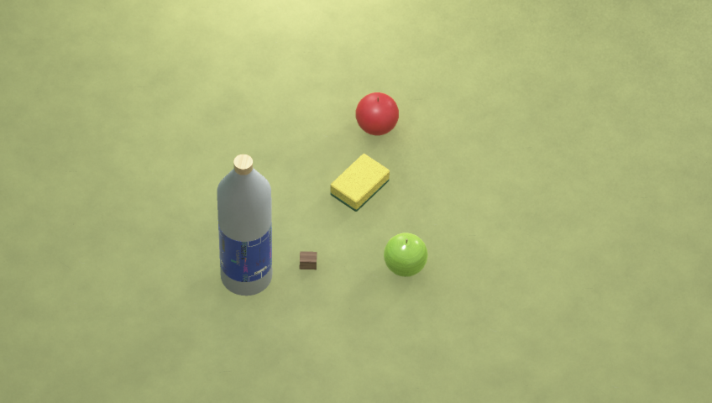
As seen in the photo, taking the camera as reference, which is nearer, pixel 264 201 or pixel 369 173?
pixel 264 201

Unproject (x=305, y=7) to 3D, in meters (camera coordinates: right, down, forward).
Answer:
(-0.095, -0.362, 4.137)

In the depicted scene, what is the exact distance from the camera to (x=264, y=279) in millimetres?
3726

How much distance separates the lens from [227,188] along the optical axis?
3551 mm

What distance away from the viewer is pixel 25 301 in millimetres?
3722

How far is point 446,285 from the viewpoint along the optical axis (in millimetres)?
3763

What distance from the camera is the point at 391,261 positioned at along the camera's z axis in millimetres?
3730

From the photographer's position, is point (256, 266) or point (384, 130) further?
point (384, 130)

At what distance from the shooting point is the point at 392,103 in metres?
3.919

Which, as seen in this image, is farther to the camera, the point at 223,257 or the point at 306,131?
the point at 306,131

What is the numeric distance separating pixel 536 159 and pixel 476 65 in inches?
9.44

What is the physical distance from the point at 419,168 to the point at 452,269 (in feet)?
0.739

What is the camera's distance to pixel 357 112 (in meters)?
3.925

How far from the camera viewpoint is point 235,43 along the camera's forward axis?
4.080m

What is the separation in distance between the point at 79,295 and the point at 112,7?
65.3 cm

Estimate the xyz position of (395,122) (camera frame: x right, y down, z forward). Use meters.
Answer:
(0.071, -0.141, 3.927)

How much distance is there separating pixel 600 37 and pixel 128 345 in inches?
42.75
